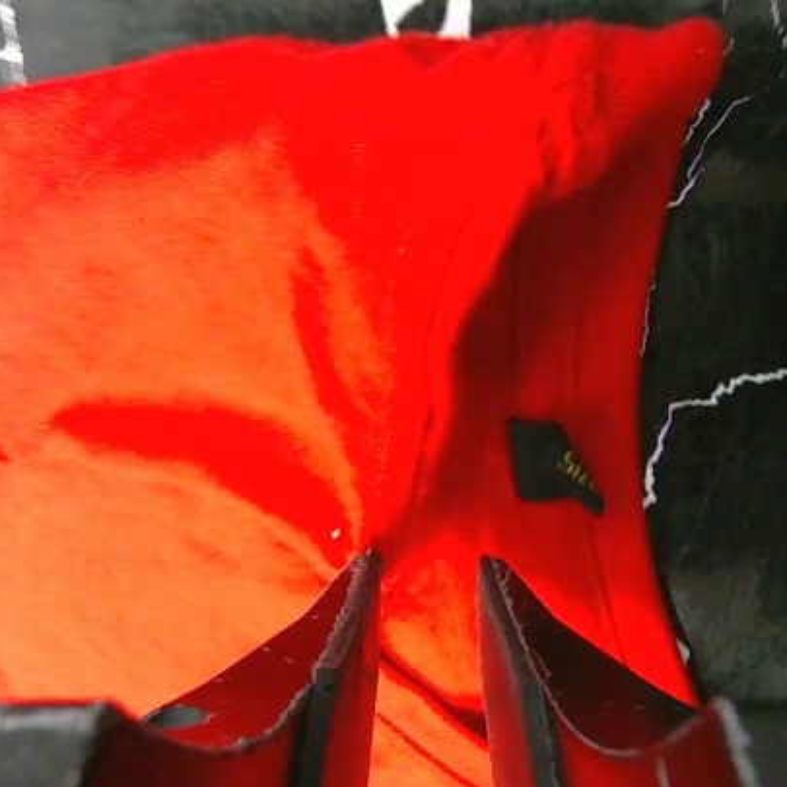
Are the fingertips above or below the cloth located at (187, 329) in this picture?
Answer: Below
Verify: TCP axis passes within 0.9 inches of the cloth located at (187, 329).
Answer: No
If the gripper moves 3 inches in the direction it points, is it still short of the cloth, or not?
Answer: No
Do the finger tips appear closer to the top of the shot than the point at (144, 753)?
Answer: Yes
